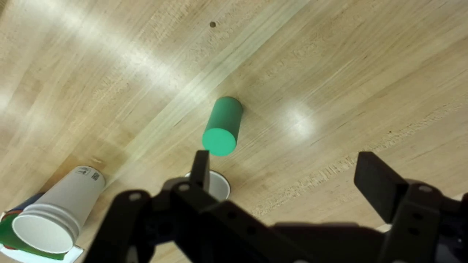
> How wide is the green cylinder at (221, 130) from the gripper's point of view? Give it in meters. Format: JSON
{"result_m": 0.035}
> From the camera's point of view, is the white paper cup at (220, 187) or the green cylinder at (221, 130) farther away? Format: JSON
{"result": "white paper cup"}
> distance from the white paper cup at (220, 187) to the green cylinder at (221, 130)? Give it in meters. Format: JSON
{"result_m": 0.156}
